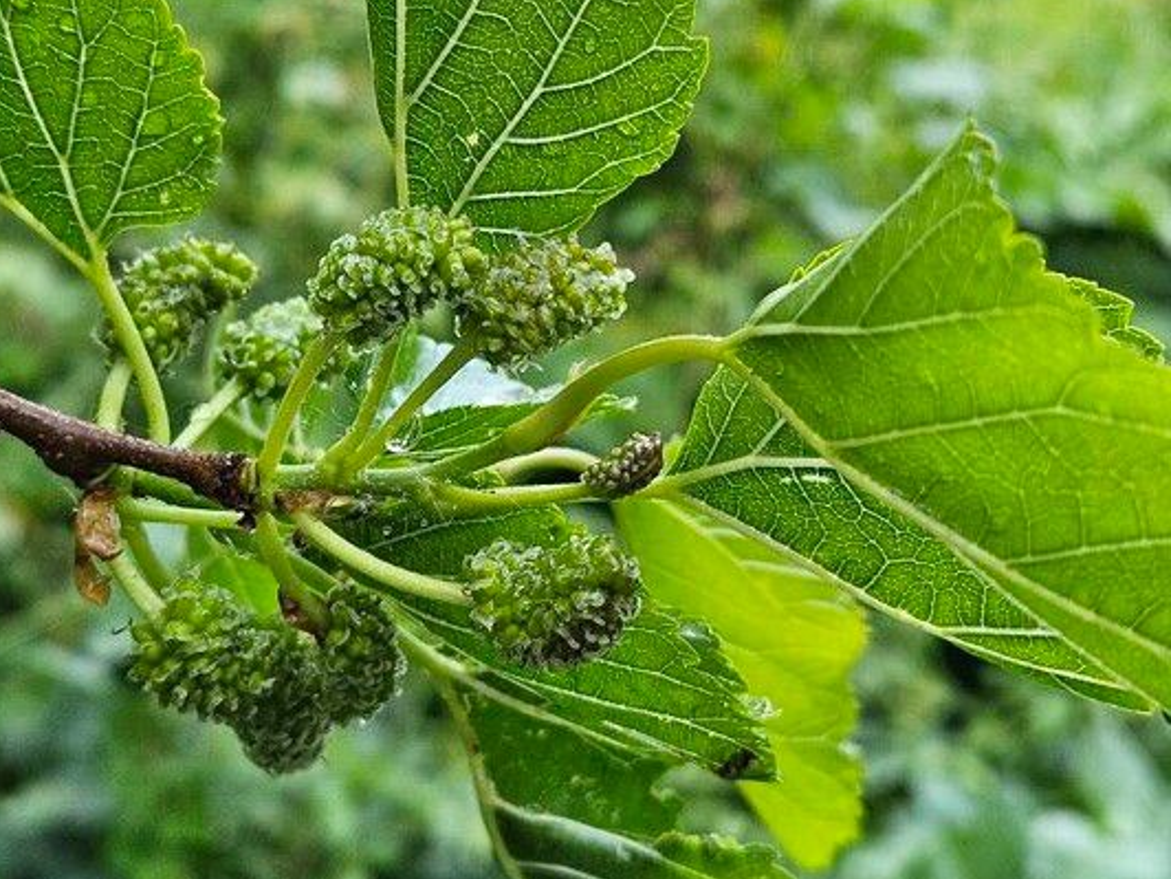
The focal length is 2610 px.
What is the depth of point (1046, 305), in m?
0.216
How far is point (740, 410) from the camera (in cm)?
24.7
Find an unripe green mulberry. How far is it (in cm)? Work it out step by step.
Pixel: (236, 673)
Edge pixels: (150, 613), (324, 736)
Span in the image = √((324 - 150)² + (736 - 613)²) = 213 px
True span ≈ 2.1 cm
Depth = focal length × true span / span in the image = 2610 × 2.1 / 213 = 25.7 cm
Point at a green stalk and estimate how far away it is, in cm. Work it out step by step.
Pixel: (579, 399)
Edge pixels: (434, 476), (725, 338)
Span in the image = √((725 - 434)² + (476 - 338)²) = 322 px
True span ≈ 3.0 cm
Depth = focal length × true span / span in the image = 2610 × 3.0 / 322 = 24.3 cm
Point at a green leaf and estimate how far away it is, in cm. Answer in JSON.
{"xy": [617, 805], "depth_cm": 28.8}
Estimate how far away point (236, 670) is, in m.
0.251
